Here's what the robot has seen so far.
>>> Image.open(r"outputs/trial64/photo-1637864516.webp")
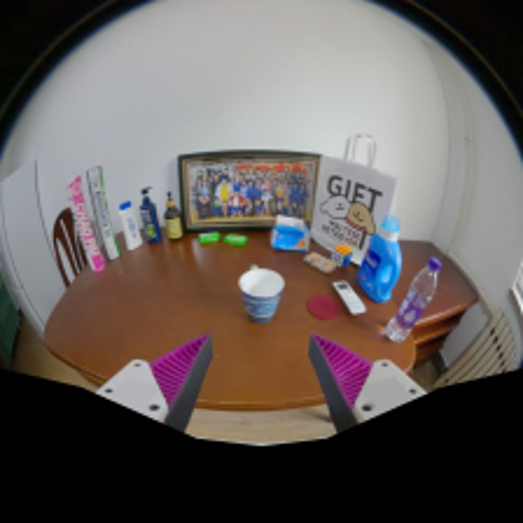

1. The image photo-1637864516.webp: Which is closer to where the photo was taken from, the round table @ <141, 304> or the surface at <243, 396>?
the surface at <243, 396>
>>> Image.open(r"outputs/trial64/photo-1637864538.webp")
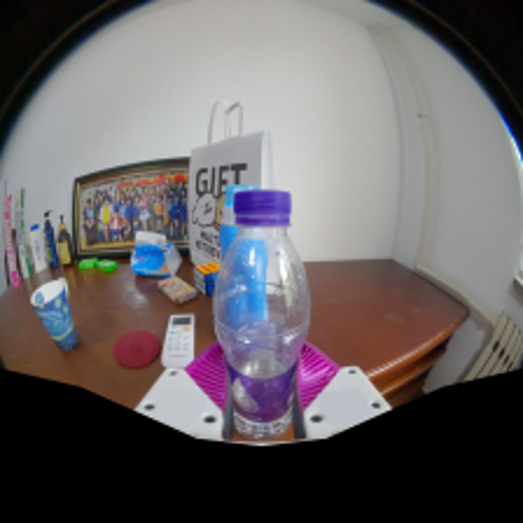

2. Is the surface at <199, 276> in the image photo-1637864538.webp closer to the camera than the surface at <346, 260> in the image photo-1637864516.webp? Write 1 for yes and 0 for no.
1
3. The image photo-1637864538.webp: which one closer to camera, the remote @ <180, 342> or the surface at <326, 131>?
the remote @ <180, 342>
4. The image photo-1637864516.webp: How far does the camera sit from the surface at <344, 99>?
61.9 centimetres
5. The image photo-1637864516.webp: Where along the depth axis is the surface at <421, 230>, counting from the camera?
100.3 centimetres
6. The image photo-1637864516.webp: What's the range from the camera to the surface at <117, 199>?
79.2 centimetres
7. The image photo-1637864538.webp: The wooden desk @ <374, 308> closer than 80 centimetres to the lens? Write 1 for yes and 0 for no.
1
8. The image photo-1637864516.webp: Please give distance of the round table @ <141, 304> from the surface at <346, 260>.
67.7 centimetres
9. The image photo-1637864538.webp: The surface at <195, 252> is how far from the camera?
57.8 centimetres
